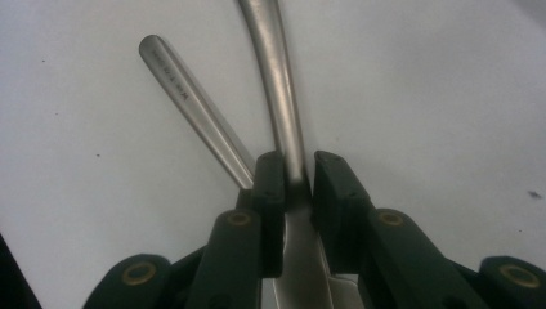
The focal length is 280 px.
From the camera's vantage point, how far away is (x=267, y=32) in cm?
10.5

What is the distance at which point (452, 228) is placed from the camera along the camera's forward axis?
105mm

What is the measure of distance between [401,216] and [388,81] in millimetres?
63

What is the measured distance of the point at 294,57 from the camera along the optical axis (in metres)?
0.114

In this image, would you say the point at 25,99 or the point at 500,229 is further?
the point at 25,99

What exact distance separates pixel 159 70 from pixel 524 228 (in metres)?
0.160

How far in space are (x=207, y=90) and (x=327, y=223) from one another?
0.260 ft

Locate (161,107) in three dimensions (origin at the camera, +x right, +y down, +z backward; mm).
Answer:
(-50, -22, -127)

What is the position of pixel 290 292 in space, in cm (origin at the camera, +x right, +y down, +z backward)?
(0.6, 4.5, -9.1)

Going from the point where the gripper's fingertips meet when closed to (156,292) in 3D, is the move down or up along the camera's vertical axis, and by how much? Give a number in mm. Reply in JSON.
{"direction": "down", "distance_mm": 17}

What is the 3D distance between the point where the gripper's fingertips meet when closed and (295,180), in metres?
0.017

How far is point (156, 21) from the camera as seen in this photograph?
131mm

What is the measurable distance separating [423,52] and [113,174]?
0.471 feet

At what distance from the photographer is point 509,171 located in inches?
4.07

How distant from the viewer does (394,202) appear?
0.357 feet

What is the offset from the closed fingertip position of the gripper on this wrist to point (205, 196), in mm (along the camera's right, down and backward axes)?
(-38, 9, -8)

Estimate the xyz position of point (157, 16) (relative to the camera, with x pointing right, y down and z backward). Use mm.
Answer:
(-54, -66, -131)

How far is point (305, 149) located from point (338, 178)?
0.072ft

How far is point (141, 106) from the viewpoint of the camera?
0.129 meters

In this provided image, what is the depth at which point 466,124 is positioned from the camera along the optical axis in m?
0.107

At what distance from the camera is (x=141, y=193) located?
0.125 metres

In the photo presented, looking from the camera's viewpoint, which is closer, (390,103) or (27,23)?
(390,103)

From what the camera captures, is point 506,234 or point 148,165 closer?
point 506,234

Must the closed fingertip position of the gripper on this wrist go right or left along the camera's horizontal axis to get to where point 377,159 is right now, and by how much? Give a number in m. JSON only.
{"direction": "right", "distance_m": 0.033}

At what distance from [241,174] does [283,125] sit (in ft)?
0.098
